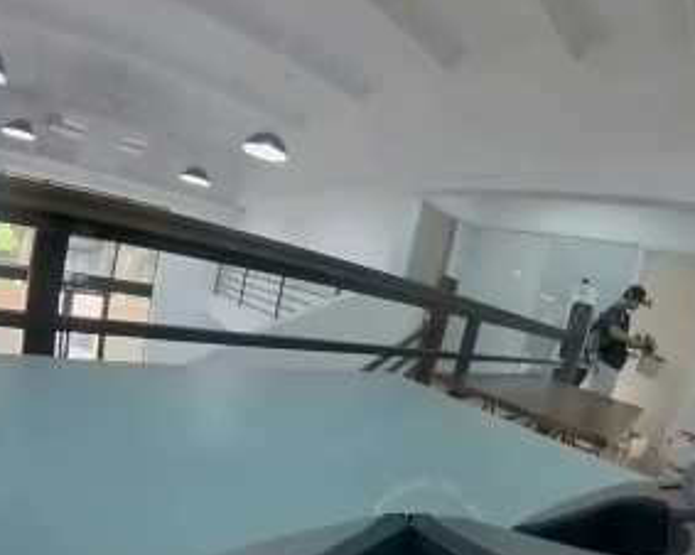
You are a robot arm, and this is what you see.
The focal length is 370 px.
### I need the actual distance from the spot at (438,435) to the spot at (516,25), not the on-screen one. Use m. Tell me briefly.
Somewhere around 3.78 m.

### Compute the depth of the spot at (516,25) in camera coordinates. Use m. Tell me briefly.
The camera is 2.93 m from the spot at (516,25).

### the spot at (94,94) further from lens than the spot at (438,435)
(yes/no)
yes

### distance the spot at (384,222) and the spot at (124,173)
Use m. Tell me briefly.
I get 4.44 m.

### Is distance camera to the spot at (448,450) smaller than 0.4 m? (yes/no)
no

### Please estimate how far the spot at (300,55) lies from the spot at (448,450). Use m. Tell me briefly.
About 4.65 m apart.

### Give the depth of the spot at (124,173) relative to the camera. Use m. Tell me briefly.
About 5.81 m.

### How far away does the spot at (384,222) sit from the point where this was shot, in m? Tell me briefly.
Roughly 4.64 m from the viewpoint.

